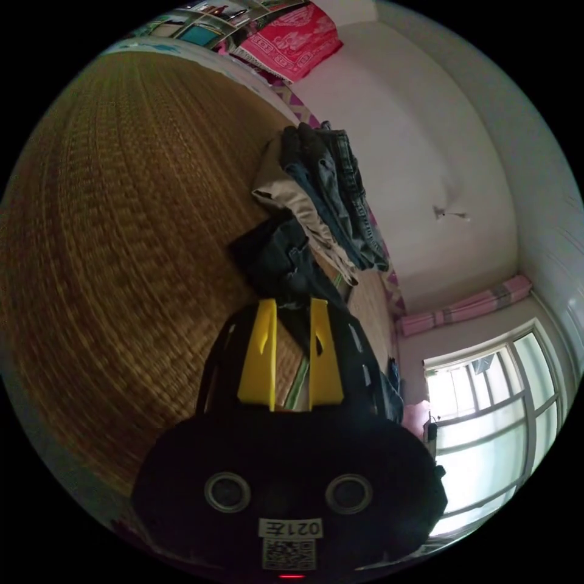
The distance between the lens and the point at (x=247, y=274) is 0.22 m.
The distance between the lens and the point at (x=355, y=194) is 0.33 m.
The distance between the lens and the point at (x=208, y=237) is 0.18 m.
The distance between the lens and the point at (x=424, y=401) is 1.12 m.
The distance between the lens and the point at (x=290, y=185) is 0.28 m.
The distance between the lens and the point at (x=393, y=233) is 1.96 m.
